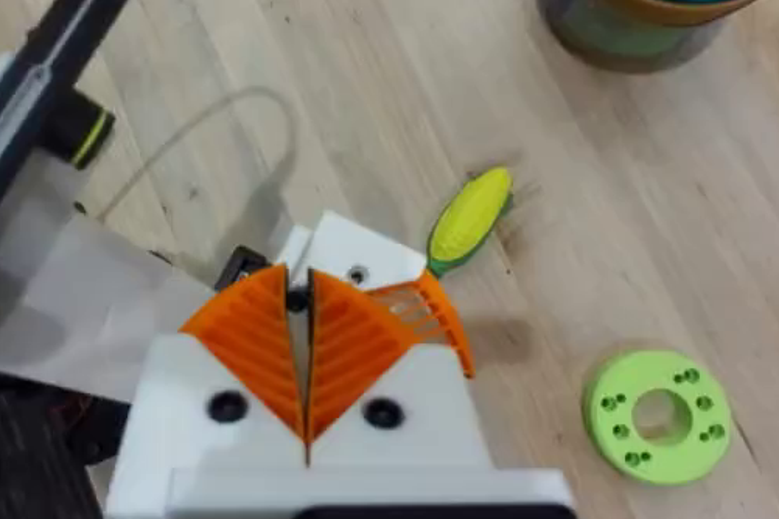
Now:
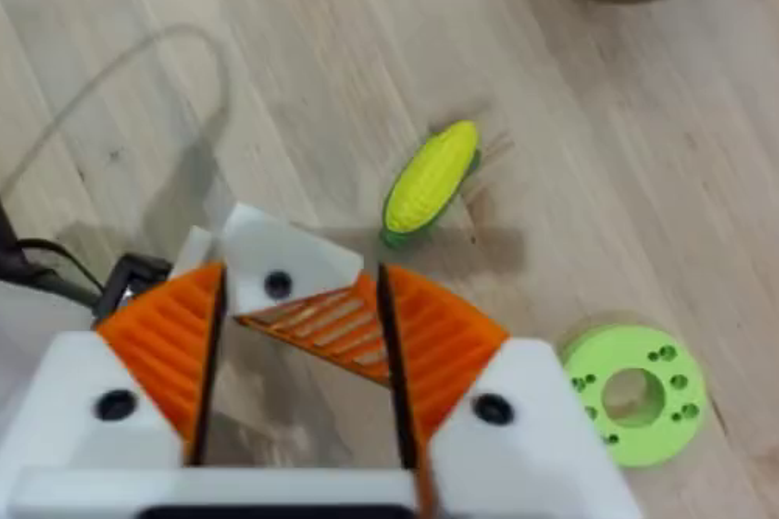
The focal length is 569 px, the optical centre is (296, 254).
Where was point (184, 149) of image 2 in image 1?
[254, 189]
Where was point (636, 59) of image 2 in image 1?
[648, 119]
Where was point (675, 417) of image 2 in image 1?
[703, 436]
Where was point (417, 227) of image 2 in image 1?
[459, 256]
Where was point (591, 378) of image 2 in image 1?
[621, 397]
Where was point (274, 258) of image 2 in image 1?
[356, 254]
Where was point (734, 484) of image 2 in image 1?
[765, 507]
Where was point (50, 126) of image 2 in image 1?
[140, 168]
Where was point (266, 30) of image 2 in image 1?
[328, 92]
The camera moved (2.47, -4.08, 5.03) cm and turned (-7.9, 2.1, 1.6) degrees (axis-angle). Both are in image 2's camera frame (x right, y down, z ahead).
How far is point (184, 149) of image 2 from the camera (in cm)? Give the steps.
Same point in image 1: (254, 189)
Lens distortion: small
With the camera's turn undone = (254, 189) rotated by (7.9, -2.1, -1.6) degrees = (229, 109)
Shift in x = 229 - 184 = 45 px
Pixels from centre = 229 - 296 = -67 px
Depth = (focal length * move right - pixels from centre * move ahead) / shift = (569 * 2.47 - (-67) * 5.03) / 45 = (1405.43 - (-337.01)) / 45 = 1742.44 / 45 = 38.7 cm
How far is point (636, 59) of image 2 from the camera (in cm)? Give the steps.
Same point in image 1: (648, 119)
Lens distortion: small
With the camera's turn undone = (648, 119) rotated by (7.9, -2.1, -1.6) degrees = (629, 27)
Shift in y = 27 - 59 = -32 px
Pixels from centre = 27 - 254 = -227 px
Depth = (focal length * move down - pixels from centre * move ahead) / shift = (569 * (-4.08) - (-227) * 5.03) / (-32) = (-2321.52 - (-1141.81)) / (-32) = -1179.71 / (-32) = 36.9 cm
